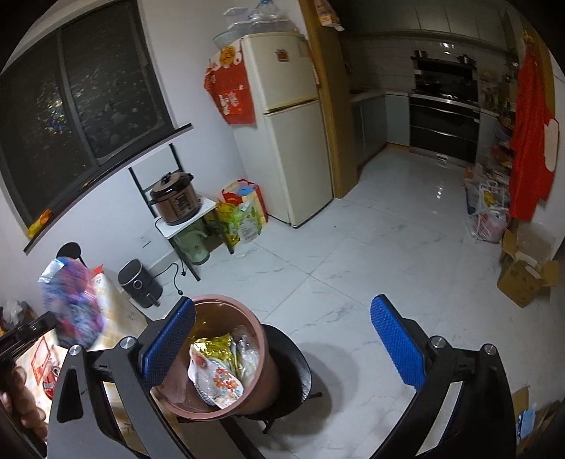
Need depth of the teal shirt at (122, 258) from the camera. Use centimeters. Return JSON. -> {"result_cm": null}
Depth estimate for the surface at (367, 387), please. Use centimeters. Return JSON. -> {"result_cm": 73.8}
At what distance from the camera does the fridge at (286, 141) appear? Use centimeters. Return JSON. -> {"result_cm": 126.2}
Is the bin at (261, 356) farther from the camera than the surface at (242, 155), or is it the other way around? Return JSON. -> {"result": "surface at (242, 155)"}
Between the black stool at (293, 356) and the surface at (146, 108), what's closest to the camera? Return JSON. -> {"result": "black stool at (293, 356)"}
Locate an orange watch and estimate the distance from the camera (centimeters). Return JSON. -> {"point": null, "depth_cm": null}
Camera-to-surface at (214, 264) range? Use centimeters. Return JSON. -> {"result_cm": 155.1}
